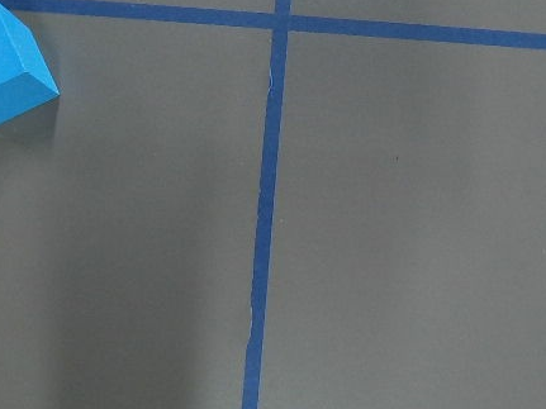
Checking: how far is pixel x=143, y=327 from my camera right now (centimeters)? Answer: It's about 37.4 cm away.
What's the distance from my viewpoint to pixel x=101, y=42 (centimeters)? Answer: About 38.8 cm.
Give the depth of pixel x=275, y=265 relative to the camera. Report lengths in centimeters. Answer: Roughly 37.5 cm from the viewpoint.
